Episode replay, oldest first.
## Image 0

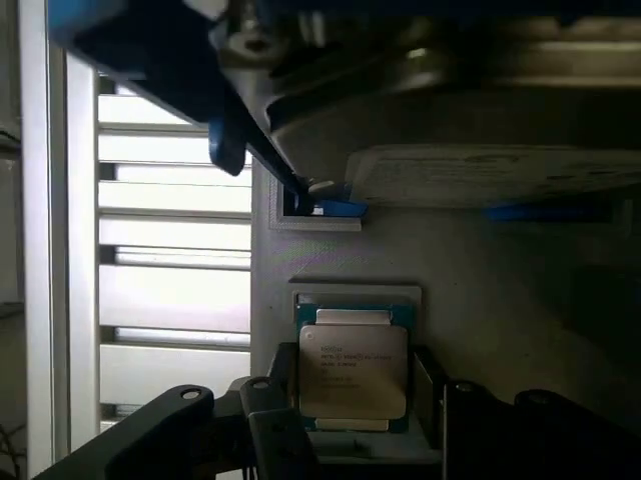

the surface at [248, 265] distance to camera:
18.6 centimeters
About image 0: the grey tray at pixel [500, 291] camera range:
17.5 centimeters
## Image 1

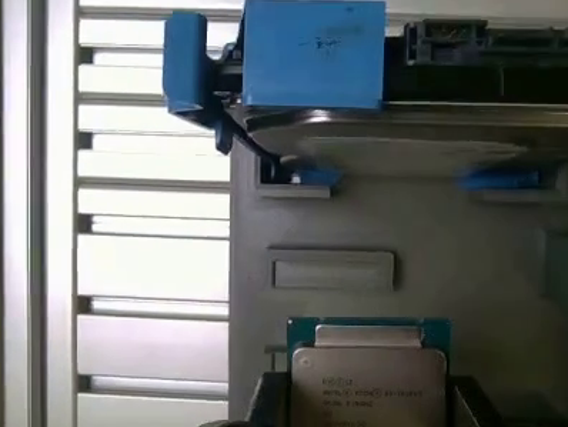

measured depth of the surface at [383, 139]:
13.6 centimeters
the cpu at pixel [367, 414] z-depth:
13.6 centimeters
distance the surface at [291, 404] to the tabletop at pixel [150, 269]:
15.3 centimeters
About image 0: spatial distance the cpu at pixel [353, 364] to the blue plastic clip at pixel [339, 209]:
6.4 centimeters
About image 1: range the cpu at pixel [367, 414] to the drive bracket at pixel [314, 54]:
8.7 centimeters
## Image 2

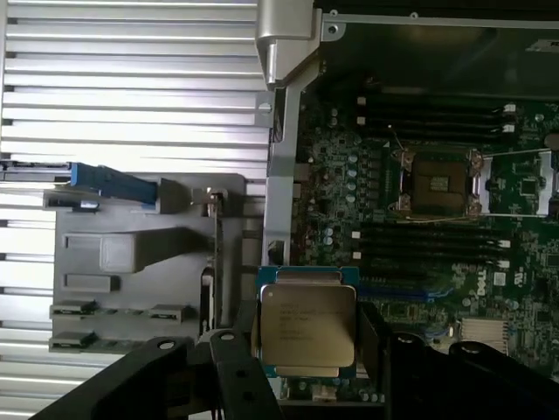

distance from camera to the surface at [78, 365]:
39.6 centimeters
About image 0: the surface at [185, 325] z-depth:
19.0 centimeters
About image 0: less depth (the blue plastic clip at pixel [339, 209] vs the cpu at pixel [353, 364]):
the cpu
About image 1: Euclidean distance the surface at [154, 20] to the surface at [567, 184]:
19.7 centimeters
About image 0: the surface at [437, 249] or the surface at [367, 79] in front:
the surface at [367, 79]
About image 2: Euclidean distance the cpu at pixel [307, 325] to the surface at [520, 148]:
34.6 centimeters
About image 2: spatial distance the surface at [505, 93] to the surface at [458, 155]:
7.4 centimeters
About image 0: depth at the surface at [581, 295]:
17.3 centimeters
